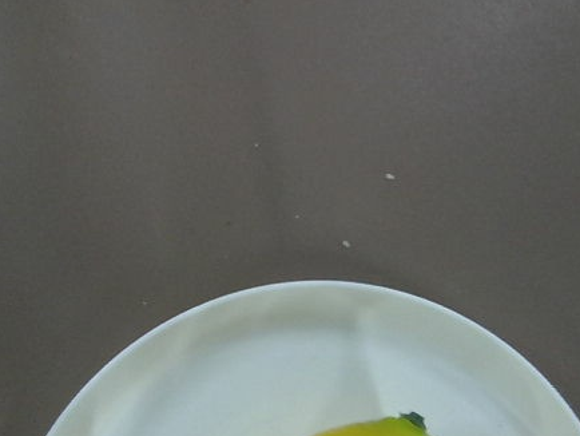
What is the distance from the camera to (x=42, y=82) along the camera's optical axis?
21.7 centimetres

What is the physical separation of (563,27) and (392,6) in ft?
0.204

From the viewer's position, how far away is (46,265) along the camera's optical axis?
8.18 inches

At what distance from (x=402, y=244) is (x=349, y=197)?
0.024 m

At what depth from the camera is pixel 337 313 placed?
198mm

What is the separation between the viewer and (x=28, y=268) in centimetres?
20.8

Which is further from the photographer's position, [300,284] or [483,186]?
[483,186]

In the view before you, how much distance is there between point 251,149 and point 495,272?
0.305 ft

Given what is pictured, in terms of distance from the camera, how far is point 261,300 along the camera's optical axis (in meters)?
0.193

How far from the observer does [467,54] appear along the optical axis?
22.1 cm

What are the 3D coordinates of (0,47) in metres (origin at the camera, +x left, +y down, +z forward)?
(0.098, -0.057, 0.218)

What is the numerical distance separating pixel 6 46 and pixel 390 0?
133 mm

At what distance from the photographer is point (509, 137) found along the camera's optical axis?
0.216m

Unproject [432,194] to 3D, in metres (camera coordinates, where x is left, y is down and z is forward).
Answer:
(-0.049, -0.008, 0.213)

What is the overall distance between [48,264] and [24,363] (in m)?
0.033

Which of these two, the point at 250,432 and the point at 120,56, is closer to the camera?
the point at 250,432

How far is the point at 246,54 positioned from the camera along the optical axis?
0.719 feet

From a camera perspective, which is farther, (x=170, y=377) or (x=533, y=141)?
(x=533, y=141)

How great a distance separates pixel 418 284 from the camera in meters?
0.209

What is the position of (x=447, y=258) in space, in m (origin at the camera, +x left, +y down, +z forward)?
(-0.054, 0.014, 0.210)

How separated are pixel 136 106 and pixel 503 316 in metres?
0.143
